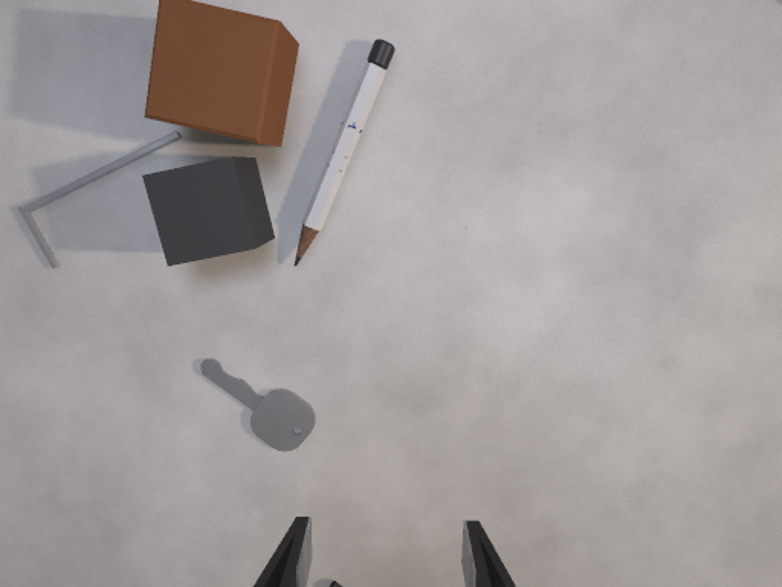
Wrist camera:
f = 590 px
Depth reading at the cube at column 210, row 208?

The depth is 21.1cm.

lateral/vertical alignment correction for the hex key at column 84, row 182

Roughly 12.4cm left and 7.8cm up.

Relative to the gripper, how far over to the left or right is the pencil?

Looks like 1.8cm left.

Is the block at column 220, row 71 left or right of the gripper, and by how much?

Approximately 5.6cm left.

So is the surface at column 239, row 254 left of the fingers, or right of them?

left

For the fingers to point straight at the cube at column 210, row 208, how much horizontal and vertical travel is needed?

Go 6.4cm left and 7.0cm up.

